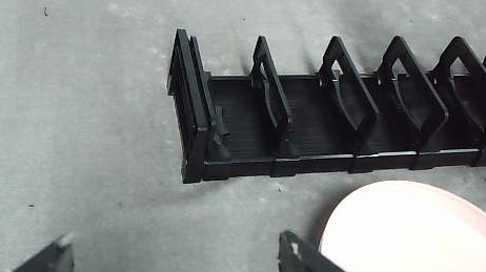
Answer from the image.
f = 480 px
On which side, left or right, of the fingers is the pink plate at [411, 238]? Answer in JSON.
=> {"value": "right"}
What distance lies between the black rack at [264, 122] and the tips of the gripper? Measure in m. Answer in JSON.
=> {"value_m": 0.357}
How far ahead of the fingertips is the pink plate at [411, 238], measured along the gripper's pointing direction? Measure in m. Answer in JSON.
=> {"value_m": 0.257}
